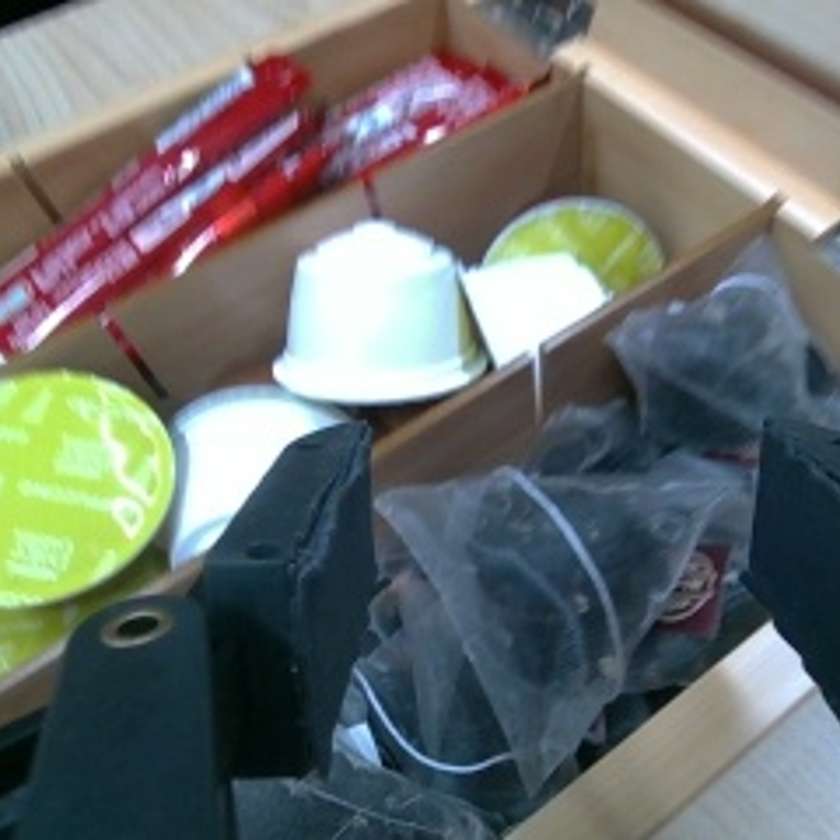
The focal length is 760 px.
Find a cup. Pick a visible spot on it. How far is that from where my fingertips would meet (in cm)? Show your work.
Where the fingertips would meet: pixel (559, 464), depth ≈ 11.2 cm
Cup: pixel (379, 351), depth ≈ 17.0 cm
Ahead = object depth - fingertip depth = 17.0 - 11.2 = 5.8 cm
Right of the fingertips ≈ -3.5 cm
Down from the fingertips ≈ -2.2 cm
Straight-line distance = sqrt(ahead^2 + right^2 + down^2) = sqrt(5.8^2 + (-3.5)^2 + (-2.2)^2) = 7.1 cm
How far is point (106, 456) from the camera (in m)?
0.158
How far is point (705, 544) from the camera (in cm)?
14.6
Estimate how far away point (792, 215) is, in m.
0.172
